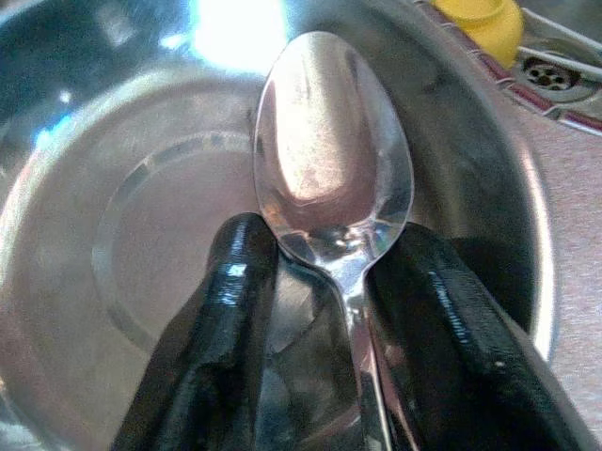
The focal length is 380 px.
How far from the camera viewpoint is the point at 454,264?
0.073 m

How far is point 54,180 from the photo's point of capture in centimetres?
14.1

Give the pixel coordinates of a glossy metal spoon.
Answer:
[331, 178]

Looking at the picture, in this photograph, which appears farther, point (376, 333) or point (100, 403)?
point (100, 403)

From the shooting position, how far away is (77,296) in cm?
12.1

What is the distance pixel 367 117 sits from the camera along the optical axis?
0.103 metres

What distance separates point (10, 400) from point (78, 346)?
21 mm

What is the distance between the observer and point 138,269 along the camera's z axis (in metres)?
0.125

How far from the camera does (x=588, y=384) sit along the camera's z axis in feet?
0.323

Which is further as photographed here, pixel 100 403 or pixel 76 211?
pixel 76 211

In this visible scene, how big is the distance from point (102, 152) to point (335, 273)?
0.108 m

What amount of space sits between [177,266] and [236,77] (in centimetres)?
7.1

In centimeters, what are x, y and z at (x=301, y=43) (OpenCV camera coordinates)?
(-0.1, -5.0, 10.4)

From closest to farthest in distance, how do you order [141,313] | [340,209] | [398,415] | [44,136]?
[398,415]
[340,209]
[141,313]
[44,136]

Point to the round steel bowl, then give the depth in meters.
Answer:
(84, 281), 0.123 meters

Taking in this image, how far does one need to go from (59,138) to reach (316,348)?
0.124 metres

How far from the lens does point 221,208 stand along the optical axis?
128 mm

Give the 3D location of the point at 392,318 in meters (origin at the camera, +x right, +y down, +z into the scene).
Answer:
(0.019, 0.020, 0.081)

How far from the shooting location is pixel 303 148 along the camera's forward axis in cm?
10.3
